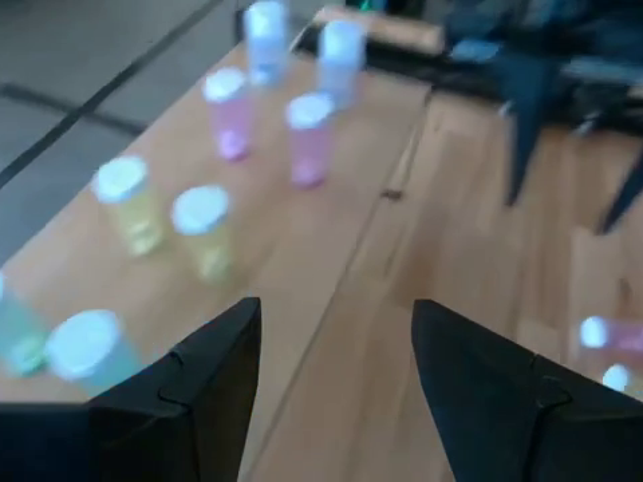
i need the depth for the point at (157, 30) 230.9 centimeters.
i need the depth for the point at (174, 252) 27.2 centimeters.
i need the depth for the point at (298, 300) 25.4 centimeters.
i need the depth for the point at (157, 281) 25.8 centimeters.
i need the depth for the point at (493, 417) 7.2 centimeters.
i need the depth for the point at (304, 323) 24.4 centimeters.
